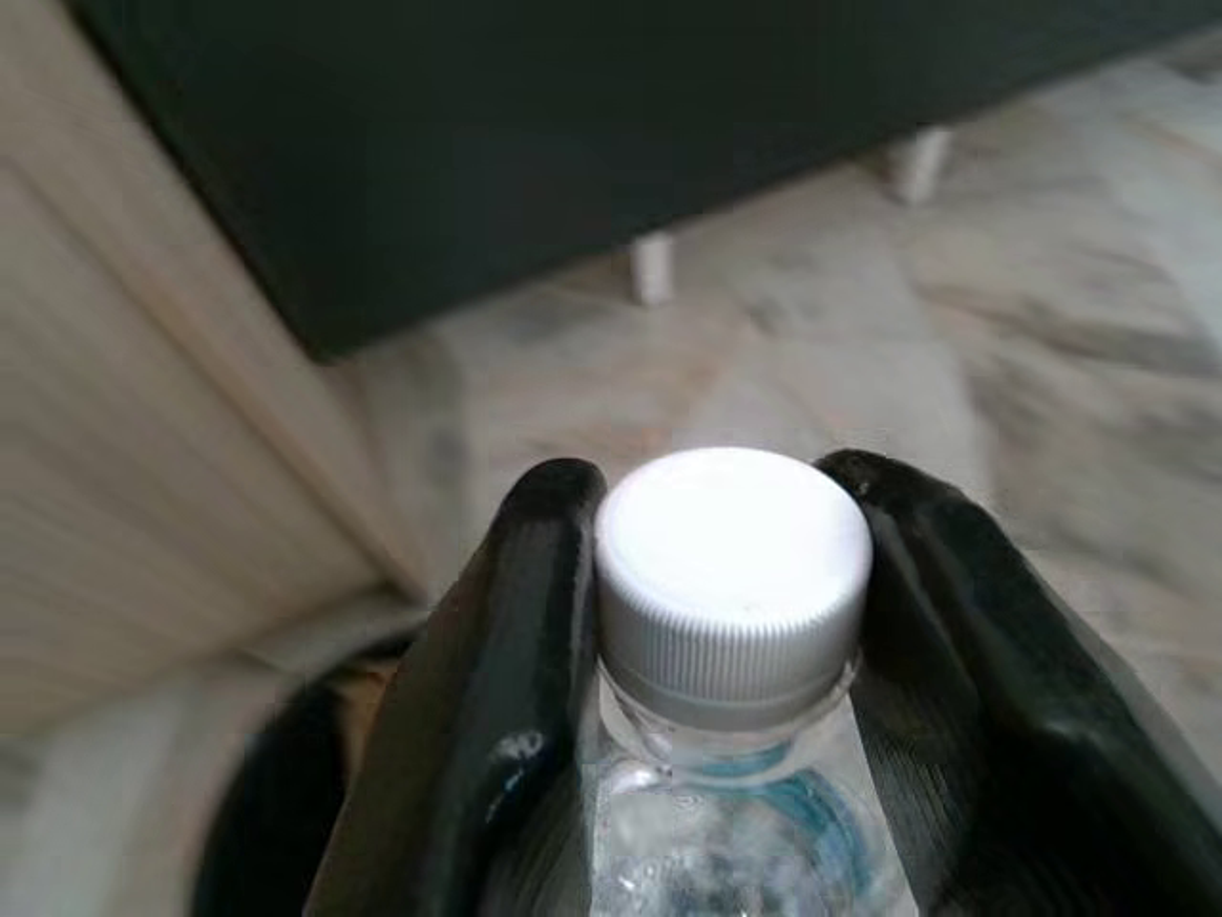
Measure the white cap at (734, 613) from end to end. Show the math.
Physical span ≈ 3.2 cm
Endpoints: (734, 447), (734, 730)
Apparent span = 730 - 447 = 283 px
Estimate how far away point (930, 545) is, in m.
0.07
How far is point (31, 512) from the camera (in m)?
0.46
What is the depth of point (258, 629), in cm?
77.2
